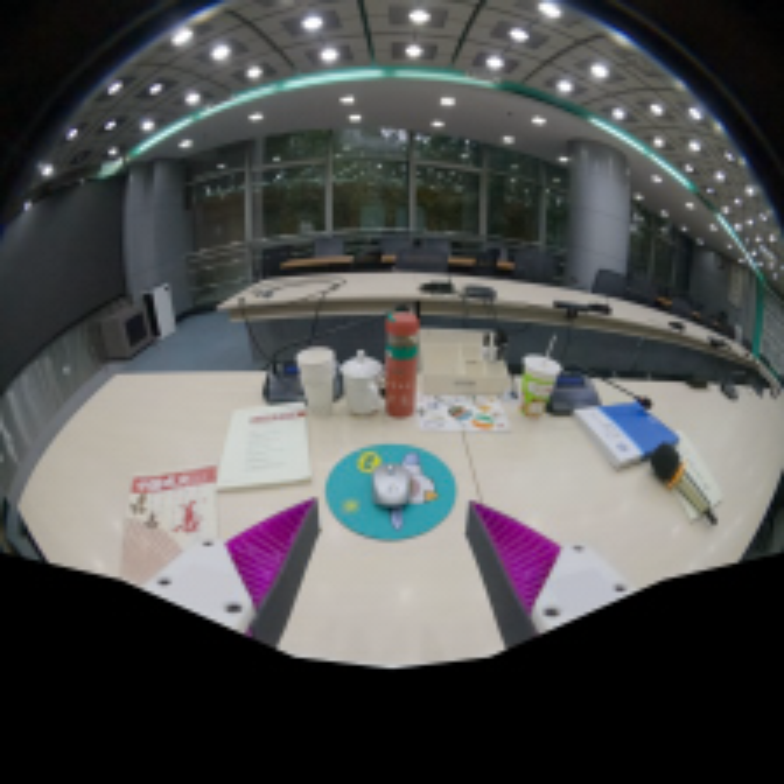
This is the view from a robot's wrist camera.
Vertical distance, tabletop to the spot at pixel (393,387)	0.074 metres
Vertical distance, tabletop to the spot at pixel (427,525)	0.000 metres
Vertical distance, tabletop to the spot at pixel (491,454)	0.000 metres
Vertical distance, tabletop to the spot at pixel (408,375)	0.104 metres
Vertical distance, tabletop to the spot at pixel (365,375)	0.107 metres
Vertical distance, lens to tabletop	0.399 metres
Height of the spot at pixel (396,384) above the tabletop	0.083 metres
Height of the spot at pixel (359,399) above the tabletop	0.047 metres
